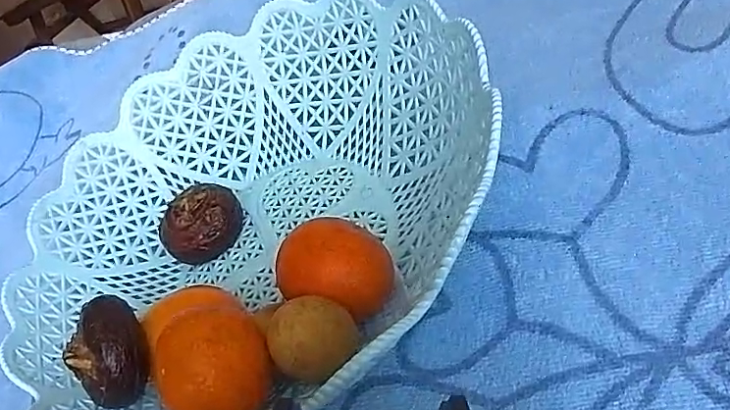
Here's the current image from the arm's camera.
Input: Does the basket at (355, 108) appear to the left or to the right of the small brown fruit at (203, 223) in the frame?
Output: right
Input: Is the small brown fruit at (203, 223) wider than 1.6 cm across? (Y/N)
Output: Y
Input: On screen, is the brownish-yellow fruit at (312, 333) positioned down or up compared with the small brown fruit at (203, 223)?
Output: down
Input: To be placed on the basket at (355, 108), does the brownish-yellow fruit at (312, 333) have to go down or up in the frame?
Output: up
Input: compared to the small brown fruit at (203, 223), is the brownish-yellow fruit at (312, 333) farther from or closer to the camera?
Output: closer
